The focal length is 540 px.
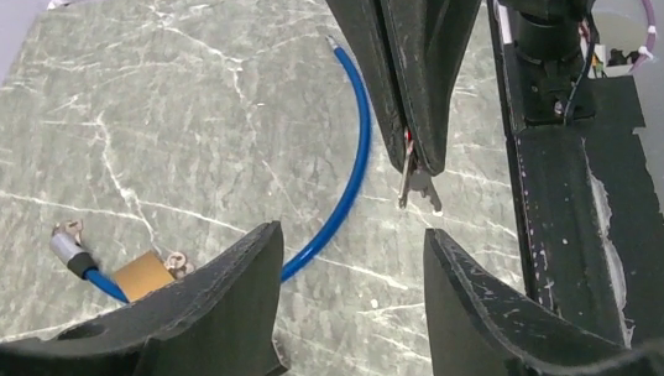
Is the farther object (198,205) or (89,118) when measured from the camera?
(89,118)

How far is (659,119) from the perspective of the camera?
49.3 centimetres

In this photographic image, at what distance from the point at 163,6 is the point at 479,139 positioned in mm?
532

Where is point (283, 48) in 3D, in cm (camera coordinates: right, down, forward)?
(-6.1, -18.0, 69.2)

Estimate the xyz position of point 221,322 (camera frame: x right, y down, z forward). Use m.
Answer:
(-0.019, 0.023, 0.094)

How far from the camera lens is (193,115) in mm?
676

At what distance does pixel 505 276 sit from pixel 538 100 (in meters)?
0.192

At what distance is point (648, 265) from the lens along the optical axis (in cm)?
42.9

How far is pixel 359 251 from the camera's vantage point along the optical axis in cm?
51.8

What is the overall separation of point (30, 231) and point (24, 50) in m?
0.351

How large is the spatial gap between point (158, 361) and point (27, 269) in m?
0.646

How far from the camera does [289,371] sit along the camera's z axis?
1.573 ft

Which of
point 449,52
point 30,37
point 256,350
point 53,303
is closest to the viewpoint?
point 256,350

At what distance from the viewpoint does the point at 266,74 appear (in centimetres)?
67.6

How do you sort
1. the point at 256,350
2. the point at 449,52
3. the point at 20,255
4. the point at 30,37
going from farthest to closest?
1. the point at 30,37
2. the point at 20,255
3. the point at 449,52
4. the point at 256,350

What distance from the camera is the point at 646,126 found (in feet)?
1.616

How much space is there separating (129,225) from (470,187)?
14.85 inches

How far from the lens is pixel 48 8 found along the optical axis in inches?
35.75

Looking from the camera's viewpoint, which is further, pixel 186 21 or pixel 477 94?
pixel 186 21

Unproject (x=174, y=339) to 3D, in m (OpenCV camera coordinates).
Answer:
(-0.021, 0.020, 0.075)

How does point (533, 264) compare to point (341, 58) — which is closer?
point (533, 264)

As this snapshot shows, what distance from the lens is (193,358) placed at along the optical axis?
0.081 m

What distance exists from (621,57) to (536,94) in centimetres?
10.2
